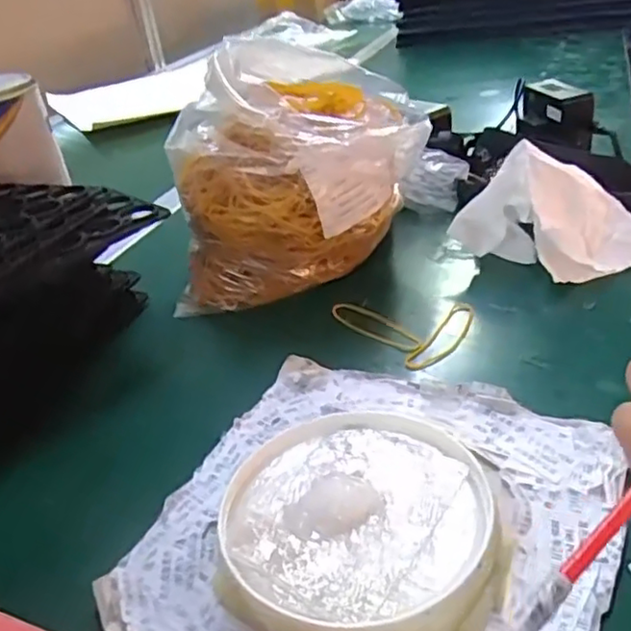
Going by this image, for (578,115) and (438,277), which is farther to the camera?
(578,115)

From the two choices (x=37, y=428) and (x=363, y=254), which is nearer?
(x=37, y=428)

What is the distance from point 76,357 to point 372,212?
232mm

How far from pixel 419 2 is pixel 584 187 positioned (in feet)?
2.974

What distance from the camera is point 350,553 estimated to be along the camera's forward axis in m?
0.271

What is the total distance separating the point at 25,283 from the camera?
38.5 cm

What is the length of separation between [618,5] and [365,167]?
958 millimetres

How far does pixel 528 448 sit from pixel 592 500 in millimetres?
40

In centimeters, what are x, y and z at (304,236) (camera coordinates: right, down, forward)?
(-0.8, -5.5, 45.1)

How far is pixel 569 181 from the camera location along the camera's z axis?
1.535ft

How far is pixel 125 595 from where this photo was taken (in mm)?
278

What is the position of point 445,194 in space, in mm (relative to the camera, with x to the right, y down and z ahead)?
(117, -109, 583)

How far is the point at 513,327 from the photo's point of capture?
0.422 meters

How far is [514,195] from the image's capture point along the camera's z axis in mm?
477

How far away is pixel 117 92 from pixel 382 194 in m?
0.908

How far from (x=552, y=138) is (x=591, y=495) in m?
0.403

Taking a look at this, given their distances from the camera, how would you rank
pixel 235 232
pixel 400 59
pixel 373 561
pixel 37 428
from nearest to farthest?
pixel 373 561 → pixel 37 428 → pixel 235 232 → pixel 400 59

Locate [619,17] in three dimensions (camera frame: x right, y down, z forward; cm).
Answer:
(53.3, -52.1, 113.4)

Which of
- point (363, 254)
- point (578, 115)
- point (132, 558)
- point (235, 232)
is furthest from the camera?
point (578, 115)

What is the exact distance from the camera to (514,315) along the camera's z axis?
0.433 metres

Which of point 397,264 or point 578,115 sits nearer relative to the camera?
point 397,264

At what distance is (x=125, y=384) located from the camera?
45.5cm

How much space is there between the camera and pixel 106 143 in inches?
38.79
